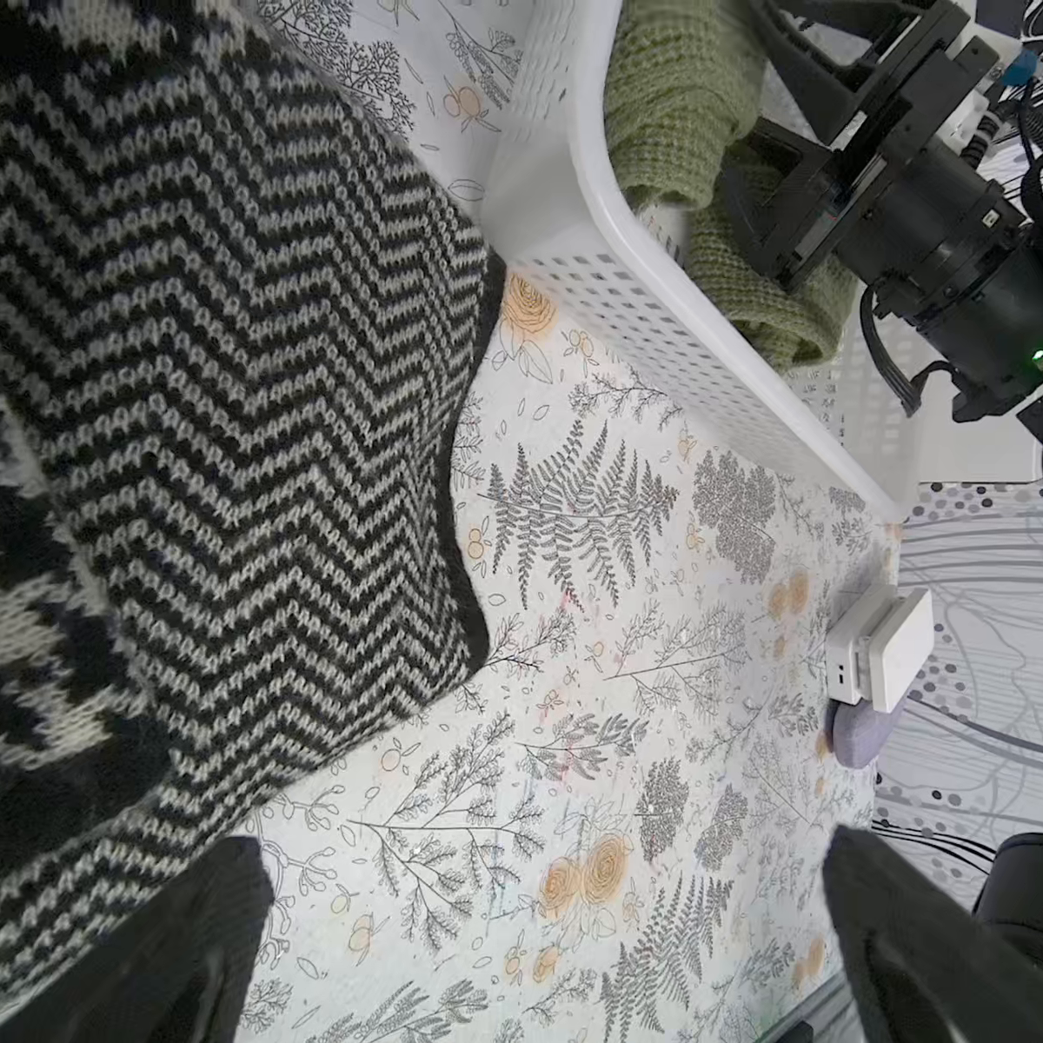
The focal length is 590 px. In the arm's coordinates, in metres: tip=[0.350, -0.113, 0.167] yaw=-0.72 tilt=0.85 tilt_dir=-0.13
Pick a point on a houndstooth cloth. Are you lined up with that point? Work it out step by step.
Houndstooth cloth: at (76, 393)
Spot straight below the gripper: (283, 696)
Error right in the picture: about -0.047 m
Error up in the picture: about 0.079 m
Picture right, in the arm's axes = (cos(yaw), sin(yaw)) = (cos(-0.72), sin(-0.72)) = (0.752, -0.659)
Picture up, in the arm's axes = (-sin(yaw), cos(yaw)) = (0.659, 0.752)
Move = error right * picture right + error up * picture up = -0.047 * (0.752, -0.659) + 0.079 * (0.659, 0.752) = (0.017, 0.090) m
New position = tip + move = (0.350, -0.113) + (0.017, 0.090) = (0.367, -0.023) m
Length of the move = sqrt(0.017^2 + 0.090^2) = 0.092 m
Lined up (within 0.02 m)? 0.092 >= 0.02, so no
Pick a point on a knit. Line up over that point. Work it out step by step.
Knit: at (685, 67)
Spot straight below the gripper: (283, 696)
Error right in the picture: about 0.156 m
Error up in the picture: about 0.223 m
Picture right, in the arm's axes = (cos(yaw), sin(yaw)) = (cos(-0.72), sin(-0.72)) = (0.752, -0.659)
Picture up, in the arm's axes = (-sin(yaw), cos(yaw)) = (0.659, 0.752)
Move = error right * picture right + error up * picture up = 0.156 * (0.752, -0.659) + 0.223 * (0.659, 0.752) = (0.264, 0.065) m
New position = tip + move = (0.350, -0.113) + (0.264, 0.065) = (0.614, -0.048) m
Length of the move = sqrt(0.264^2 + 0.065^2) = 0.272 m
Lined up before the move (within 0.02 m)? 0.272 >= 0.02, so no
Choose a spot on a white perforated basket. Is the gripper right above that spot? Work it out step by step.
White perforated basket: at (563, 229)
Spot straight below the gripper: (283, 696)
Error right in the picture: about 0.089 m
Error up in the picture: about 0.144 m
Picture right, in the arm's axes = (cos(yaw), sin(yaw)) = (cos(-0.72), sin(-0.72)) = (0.752, -0.659)
Picture up, in the arm's axes = (-sin(yaw), cos(yaw)) = (0.659, 0.752)
Move = error right * picture right + error up * picture up = 0.089 * (0.752, -0.659) + 0.144 * (0.659, 0.752) = (0.162, 0.050) m
New position = tip + move = (0.350, -0.113) + (0.162, 0.050) = (0.512, -0.063) m
Length of the move = sqrt(0.162^2 + 0.050^2) = 0.170 m
Lined up (within 0.02 m)? 0.170 >= 0.02, so no
